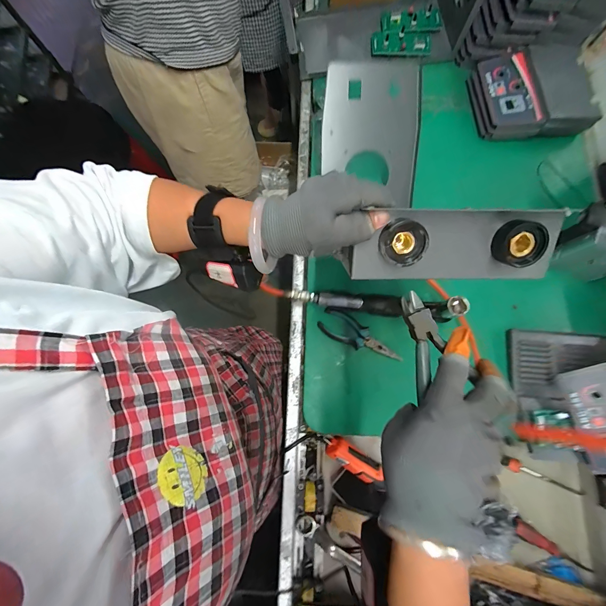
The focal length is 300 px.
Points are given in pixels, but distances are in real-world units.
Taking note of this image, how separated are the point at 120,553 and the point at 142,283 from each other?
253mm

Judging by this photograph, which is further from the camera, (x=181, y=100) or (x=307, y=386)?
(x=181, y=100)

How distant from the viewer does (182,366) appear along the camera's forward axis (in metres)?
0.239

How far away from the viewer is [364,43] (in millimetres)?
758

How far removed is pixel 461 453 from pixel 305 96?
761 millimetres

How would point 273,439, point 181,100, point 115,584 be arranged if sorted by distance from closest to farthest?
point 115,584
point 273,439
point 181,100

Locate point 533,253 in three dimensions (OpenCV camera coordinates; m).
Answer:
(0.194, -0.042, 0.251)

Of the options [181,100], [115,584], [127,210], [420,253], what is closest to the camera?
[115,584]

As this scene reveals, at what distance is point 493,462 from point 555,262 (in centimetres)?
53.2

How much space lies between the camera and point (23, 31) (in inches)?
48.98

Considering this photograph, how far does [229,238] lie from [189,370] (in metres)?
0.124

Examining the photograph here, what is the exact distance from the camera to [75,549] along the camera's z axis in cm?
14.9

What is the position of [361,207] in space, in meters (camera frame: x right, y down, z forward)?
(0.046, -0.076, 0.236)

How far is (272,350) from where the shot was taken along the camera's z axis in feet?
2.123

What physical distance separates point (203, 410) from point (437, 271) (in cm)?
23.6

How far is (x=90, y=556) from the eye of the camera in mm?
151

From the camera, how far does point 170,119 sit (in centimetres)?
65.2

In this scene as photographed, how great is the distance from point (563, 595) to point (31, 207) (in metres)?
0.916

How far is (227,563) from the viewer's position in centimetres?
20.2

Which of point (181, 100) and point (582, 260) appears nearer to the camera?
point (582, 260)

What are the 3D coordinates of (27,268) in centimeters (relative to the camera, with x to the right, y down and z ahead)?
(-18.2, -2.3, 19.6)

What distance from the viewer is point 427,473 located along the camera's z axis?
0.190 meters

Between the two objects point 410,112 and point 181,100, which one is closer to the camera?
point 410,112
